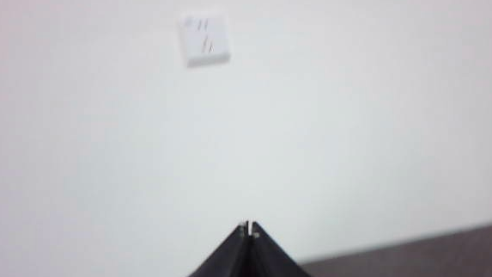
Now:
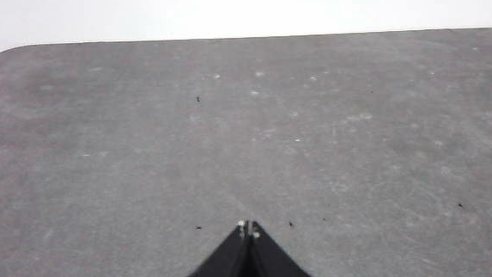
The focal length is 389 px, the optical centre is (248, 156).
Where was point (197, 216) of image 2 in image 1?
out of view
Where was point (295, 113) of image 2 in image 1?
out of view
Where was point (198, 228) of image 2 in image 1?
out of view
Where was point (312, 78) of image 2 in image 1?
out of view
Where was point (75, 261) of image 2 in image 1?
out of view
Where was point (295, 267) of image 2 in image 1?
on the gripper
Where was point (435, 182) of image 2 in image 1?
out of view
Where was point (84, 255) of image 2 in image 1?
out of view
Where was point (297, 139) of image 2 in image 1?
out of view
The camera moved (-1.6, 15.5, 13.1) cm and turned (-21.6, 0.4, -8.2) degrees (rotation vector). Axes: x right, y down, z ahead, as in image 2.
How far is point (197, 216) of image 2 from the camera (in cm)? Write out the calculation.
Same point in image 1: out of view, so can't triangulate
Depth ~ 31.8 cm
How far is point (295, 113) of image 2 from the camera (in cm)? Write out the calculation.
Same point in image 1: out of view, so can't triangulate
Depth ~ 47.5 cm
